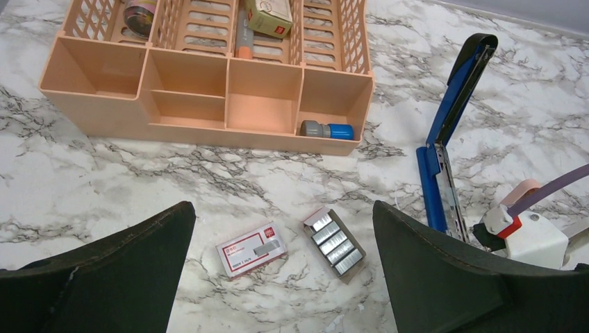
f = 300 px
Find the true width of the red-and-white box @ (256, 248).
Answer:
3.7 cm
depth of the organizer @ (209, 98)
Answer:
33.0 cm
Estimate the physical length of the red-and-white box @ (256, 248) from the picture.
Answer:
6.7 cm
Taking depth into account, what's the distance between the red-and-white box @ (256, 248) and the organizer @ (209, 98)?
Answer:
17.0 cm
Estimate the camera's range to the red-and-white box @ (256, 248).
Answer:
32.3 cm
